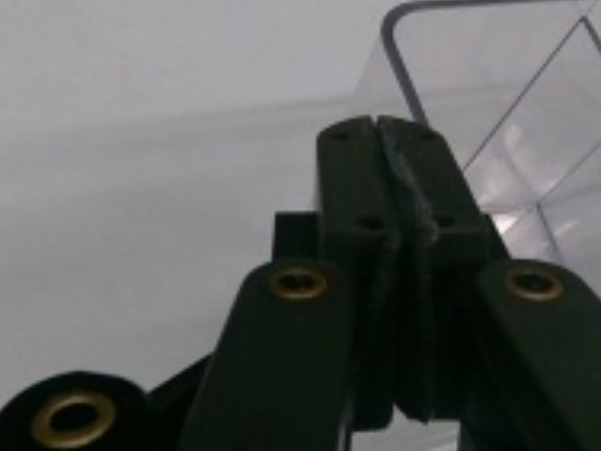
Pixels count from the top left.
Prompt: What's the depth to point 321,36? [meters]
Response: I'd estimate 0.235 meters.

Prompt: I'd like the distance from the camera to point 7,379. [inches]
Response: Around 6.9 inches.

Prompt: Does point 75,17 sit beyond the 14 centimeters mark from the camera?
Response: Yep.

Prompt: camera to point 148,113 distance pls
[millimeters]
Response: About 211 millimeters.

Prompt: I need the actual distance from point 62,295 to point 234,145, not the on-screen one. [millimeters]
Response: 65 millimeters

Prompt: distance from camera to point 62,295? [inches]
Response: Roughly 7.3 inches.

